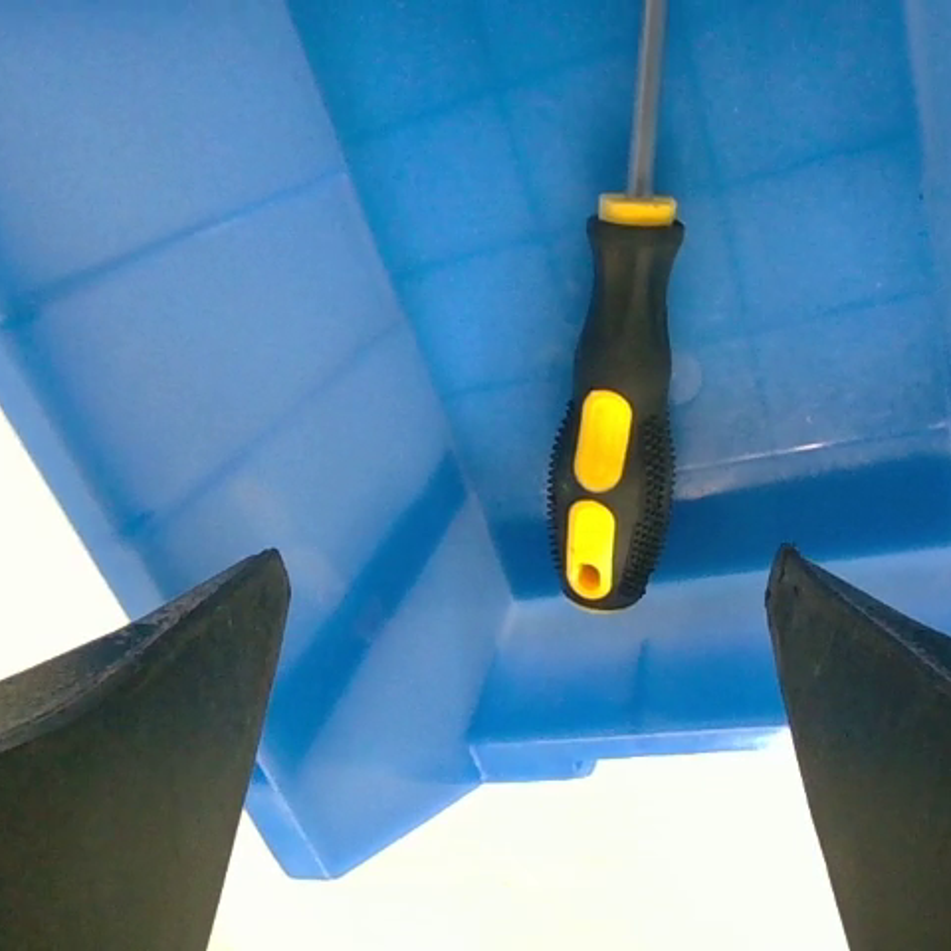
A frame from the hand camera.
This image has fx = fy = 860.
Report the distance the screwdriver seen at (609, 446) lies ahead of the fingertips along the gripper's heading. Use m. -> Around 0.048 m.
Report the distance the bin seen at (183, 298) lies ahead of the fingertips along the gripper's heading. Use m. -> Around 0.037 m.
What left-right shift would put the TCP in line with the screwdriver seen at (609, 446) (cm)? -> 1.9 cm to the right.
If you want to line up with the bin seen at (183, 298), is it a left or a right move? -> Left.
